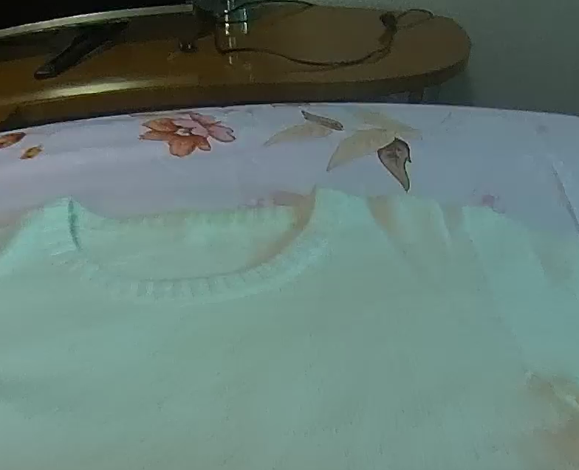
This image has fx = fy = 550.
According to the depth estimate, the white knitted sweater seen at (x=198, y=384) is 231 millimeters from the camera.
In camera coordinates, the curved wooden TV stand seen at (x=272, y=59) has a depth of 806 millimeters.
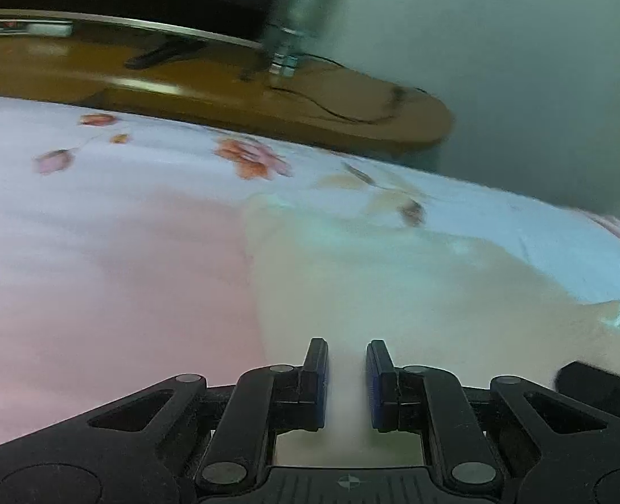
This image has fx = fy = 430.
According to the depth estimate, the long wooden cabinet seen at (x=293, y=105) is 742 millimeters from the camera.
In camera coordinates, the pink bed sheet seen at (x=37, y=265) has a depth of 218 millimeters.
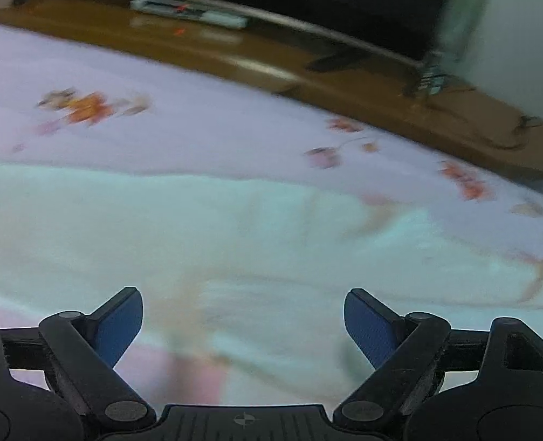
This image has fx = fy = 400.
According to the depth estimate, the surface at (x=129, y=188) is 278 millimeters from the camera.
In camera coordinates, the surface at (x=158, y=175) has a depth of 295 millimeters.
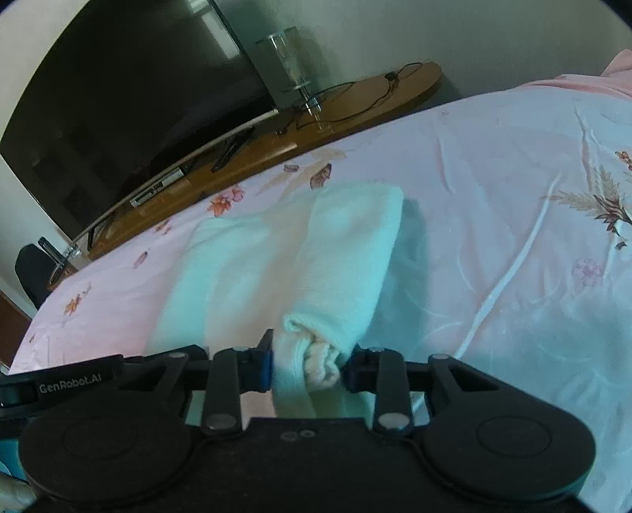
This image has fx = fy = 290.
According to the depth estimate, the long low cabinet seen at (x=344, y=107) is 737 millimeters from the camera.
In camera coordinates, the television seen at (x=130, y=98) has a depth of 702 millimeters.
